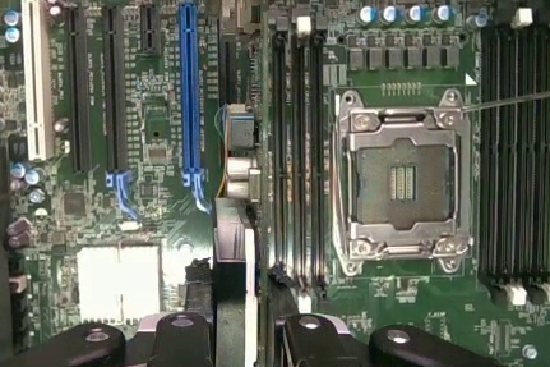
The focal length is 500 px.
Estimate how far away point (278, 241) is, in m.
0.278
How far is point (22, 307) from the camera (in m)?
0.282
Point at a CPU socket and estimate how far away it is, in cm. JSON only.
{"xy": [400, 157], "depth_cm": 27.5}
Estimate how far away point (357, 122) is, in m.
0.273
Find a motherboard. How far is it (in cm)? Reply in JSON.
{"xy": [365, 65], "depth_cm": 27.4}
